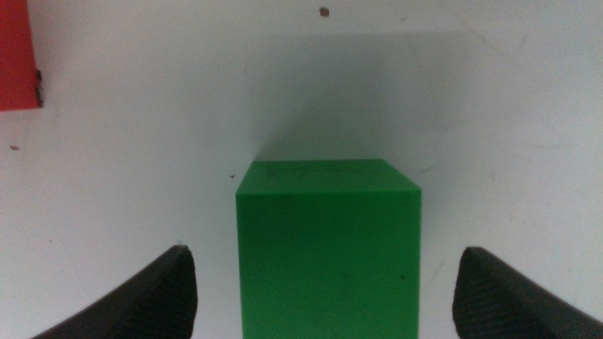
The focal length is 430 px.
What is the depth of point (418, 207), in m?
0.123
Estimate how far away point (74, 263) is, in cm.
16.5
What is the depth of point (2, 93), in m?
0.138
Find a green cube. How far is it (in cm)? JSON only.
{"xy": [330, 211], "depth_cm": 11.7}
